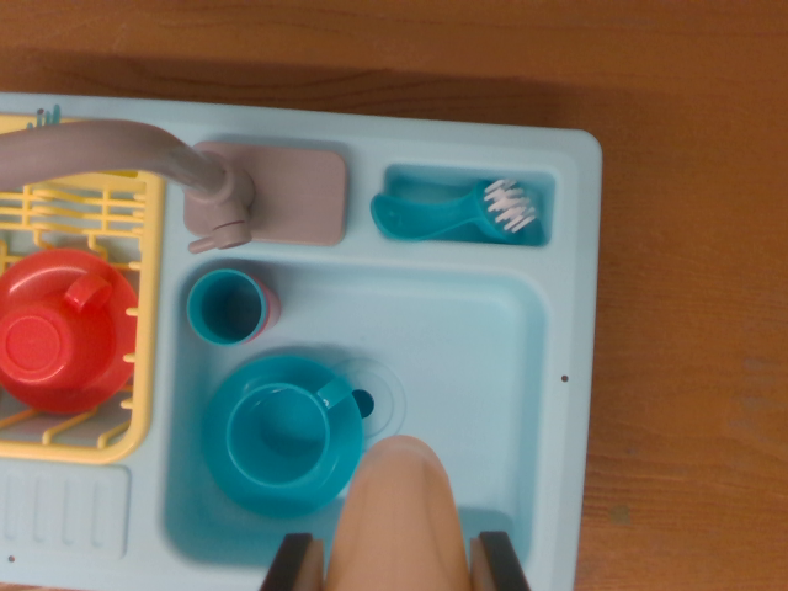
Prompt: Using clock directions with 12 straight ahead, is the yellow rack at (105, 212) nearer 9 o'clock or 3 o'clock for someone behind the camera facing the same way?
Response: 9 o'clock

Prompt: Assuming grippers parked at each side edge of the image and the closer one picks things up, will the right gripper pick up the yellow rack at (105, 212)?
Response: no

